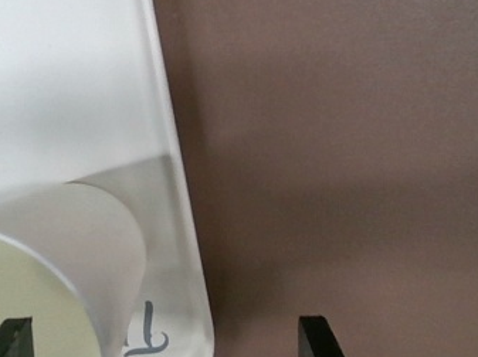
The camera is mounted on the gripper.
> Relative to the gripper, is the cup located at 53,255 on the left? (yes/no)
Yes.
